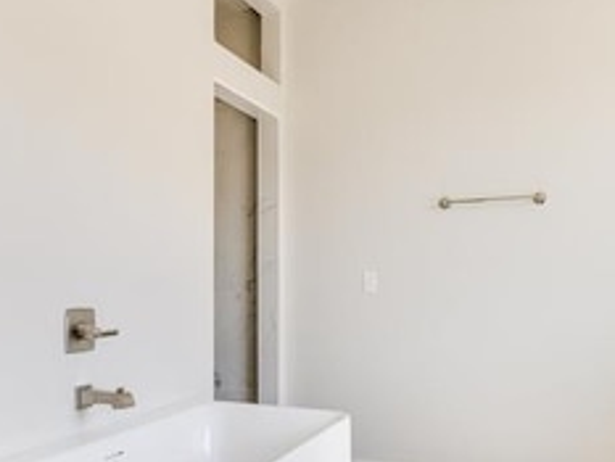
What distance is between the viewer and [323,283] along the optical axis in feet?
11.9

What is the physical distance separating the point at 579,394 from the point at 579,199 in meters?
0.87

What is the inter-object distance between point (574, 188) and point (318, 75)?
1392 mm

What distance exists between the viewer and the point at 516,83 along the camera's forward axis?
3.36 m

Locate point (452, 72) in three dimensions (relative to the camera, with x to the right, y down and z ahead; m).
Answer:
(0.67, -0.74, 3.47)

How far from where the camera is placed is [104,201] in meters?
2.26

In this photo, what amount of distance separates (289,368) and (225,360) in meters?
0.55

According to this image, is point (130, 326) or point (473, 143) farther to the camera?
point (473, 143)

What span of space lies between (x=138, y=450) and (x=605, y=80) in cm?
253

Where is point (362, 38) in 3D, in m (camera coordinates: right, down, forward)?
(0.26, -0.97, 3.66)

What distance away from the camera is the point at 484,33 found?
343cm

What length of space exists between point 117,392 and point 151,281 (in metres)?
0.52

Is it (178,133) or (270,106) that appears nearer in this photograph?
(178,133)

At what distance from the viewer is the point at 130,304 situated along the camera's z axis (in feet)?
7.77

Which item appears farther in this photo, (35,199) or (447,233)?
(447,233)

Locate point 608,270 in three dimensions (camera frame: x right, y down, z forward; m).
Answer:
(1.29, 0.19, 3.16)

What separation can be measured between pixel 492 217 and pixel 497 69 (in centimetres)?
69

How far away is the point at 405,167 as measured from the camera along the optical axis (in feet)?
11.6

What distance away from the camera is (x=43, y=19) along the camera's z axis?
6.67 feet

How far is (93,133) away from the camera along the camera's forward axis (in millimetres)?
2222

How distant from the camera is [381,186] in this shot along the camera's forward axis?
11.7 feet

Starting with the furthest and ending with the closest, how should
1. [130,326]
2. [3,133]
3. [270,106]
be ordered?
[270,106] > [130,326] > [3,133]

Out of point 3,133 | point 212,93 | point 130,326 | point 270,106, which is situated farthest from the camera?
point 270,106
